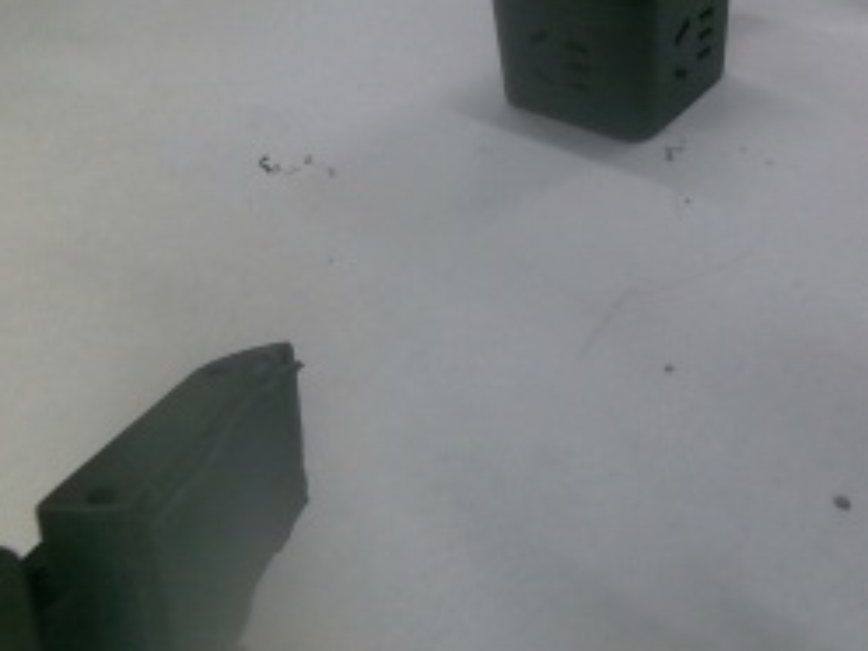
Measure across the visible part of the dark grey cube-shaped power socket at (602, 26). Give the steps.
Actual span ≈ 7.2 cm
Edge pixels: (498, 26), (726, 26)
Apparent span = 726 - 498 = 228 px
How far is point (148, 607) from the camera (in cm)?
6.4
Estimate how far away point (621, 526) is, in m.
0.146
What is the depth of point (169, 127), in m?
0.274
